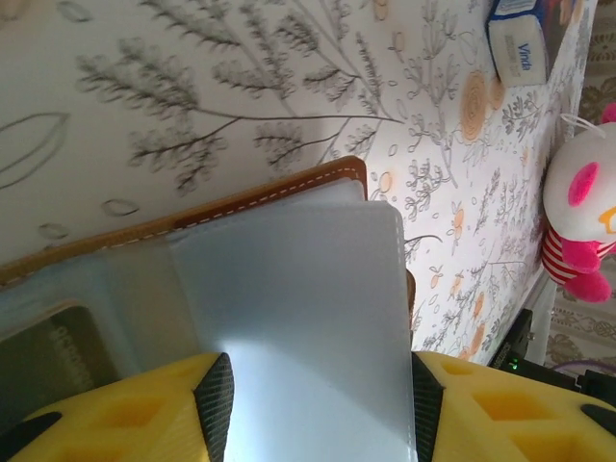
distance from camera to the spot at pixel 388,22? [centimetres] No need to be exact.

14cm.

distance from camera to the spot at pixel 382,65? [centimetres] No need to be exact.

14cm.

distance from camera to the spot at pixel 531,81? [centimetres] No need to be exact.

22cm.

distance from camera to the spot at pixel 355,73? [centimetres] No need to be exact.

13cm.

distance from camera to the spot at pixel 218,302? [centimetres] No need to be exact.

9cm.

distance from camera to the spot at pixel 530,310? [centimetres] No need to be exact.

45cm.

